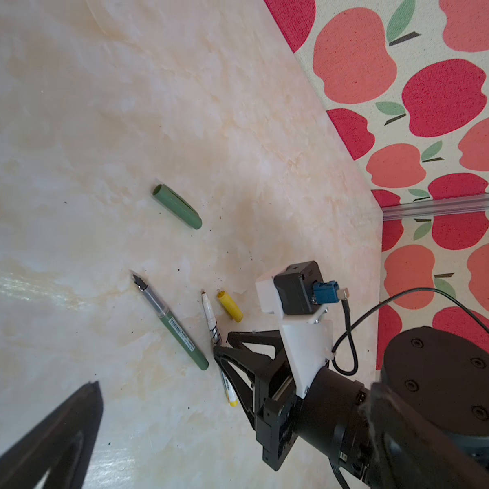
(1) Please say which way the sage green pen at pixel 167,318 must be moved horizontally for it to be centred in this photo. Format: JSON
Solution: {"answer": "right"}
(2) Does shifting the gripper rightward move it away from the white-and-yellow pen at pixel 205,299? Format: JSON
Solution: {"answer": true}
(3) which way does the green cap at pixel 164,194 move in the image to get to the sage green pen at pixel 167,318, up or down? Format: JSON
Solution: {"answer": "down"}
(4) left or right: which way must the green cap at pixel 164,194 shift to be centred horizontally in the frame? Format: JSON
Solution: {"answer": "right"}
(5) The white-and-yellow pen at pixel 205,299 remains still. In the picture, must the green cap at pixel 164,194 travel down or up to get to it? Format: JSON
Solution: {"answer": "down"}
